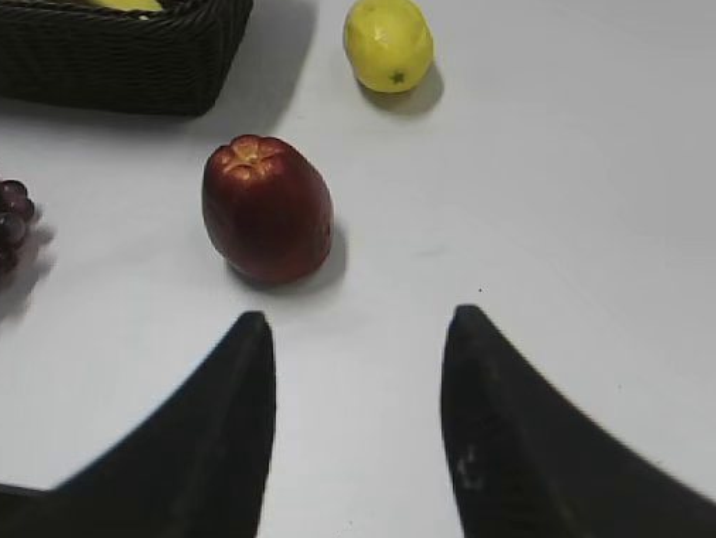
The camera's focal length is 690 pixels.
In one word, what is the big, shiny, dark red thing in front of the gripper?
Apple
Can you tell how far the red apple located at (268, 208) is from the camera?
It's about 360 millimeters away.
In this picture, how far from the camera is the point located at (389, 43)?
Around 459 millimeters.
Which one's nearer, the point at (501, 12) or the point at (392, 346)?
The point at (392, 346) is closer to the camera.
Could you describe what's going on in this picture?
A dark two-fingered gripper reaches over a white tabletop toward a shiny dark red fruit that looks like an apple. A rounded yellow fruit sits further back, and part of a dark basket with something yellow in it shows at the top left. At the left edge there are a few small, round, dark red items that look like grapes.
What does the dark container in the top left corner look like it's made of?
Woven wicker-like strands
